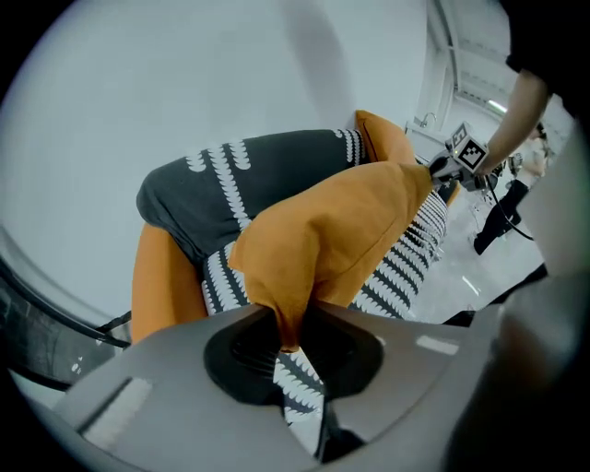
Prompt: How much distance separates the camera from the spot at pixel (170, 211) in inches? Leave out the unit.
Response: 12.3

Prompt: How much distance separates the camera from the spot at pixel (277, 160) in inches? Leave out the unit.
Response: 17.4

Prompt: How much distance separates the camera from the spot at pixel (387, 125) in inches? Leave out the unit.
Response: 20.6

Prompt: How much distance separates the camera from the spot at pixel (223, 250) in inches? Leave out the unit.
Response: 16.4

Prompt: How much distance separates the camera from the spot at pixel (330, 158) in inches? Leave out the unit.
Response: 21.8

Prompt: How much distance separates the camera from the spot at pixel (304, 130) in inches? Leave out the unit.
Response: 18.6

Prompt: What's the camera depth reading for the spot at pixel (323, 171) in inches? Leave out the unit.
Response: 22.1

